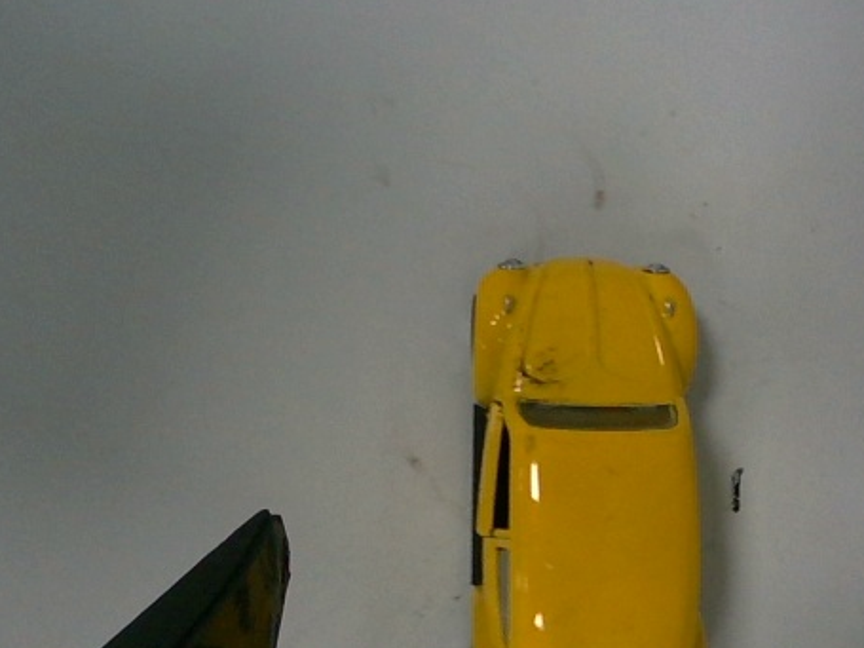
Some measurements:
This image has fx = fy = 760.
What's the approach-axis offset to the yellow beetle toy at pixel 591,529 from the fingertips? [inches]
Something like 0.9 inches.

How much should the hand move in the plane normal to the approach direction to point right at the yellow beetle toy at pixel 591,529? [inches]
It's 0.3 inches to the right and 1.0 inches down in the gripper's frame.

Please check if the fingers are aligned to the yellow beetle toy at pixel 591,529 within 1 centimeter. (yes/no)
no

